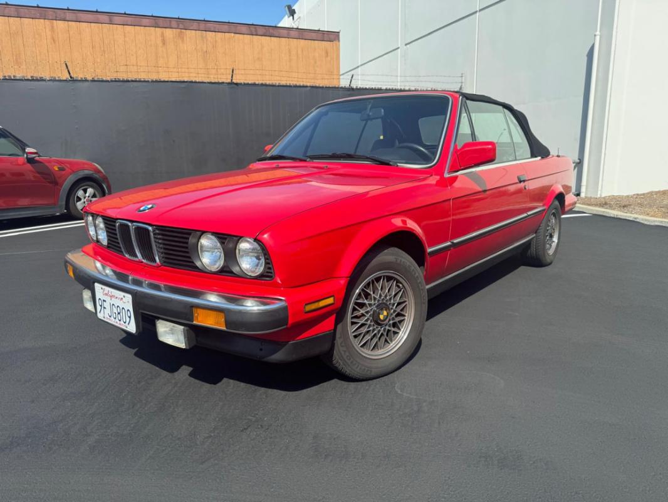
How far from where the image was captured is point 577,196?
32.3ft

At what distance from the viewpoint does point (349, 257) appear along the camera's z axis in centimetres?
234

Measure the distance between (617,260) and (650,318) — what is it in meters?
1.83

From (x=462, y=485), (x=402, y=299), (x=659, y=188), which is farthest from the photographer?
(x=659, y=188)

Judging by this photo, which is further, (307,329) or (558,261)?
(558,261)

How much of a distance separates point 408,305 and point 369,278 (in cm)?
44

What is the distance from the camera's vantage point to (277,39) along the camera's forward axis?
16641 mm

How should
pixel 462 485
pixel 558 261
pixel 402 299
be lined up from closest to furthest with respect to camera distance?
pixel 462 485 < pixel 402 299 < pixel 558 261

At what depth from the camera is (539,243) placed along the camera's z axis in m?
4.73

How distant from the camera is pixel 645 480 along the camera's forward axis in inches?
75.4

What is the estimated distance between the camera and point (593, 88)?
363 inches

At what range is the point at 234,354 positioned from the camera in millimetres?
2238

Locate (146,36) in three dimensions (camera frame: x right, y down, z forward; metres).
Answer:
(-5.84, -6.68, 15.13)

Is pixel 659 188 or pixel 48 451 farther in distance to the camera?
pixel 659 188

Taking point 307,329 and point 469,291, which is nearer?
point 307,329

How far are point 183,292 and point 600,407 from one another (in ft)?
6.95

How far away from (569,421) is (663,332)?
157cm

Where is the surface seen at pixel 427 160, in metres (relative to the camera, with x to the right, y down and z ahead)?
(0.61, -0.58, 3.15)

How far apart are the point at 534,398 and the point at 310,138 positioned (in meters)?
2.42

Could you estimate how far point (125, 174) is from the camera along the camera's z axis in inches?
409

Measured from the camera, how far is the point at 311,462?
2041mm

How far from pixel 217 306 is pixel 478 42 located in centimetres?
1295

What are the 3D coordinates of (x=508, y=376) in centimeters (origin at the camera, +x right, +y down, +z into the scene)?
(99, 71, 275)
